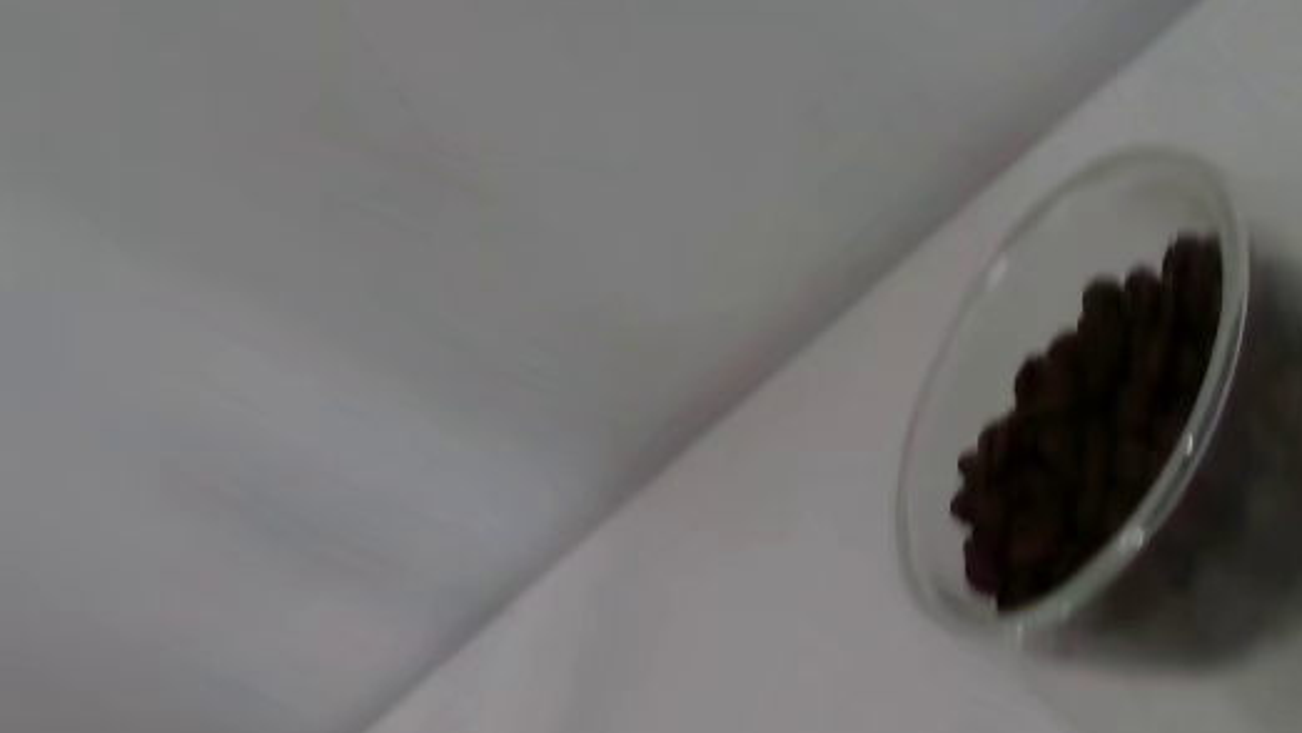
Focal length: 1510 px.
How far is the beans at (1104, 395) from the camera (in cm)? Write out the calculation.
Actual size ≈ 6.8 cm
Endpoints: (978, 590), (1206, 239)
Apparent size = sqrt((1206 - 978)^2 + (590 - 239)^2) = 419 px
Distance = focal length * actual size / apparent size = 1510 * 6.8 / 419 = 24.5 cm
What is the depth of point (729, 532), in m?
0.549
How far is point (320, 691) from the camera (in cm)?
81.5
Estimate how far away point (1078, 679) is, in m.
0.336
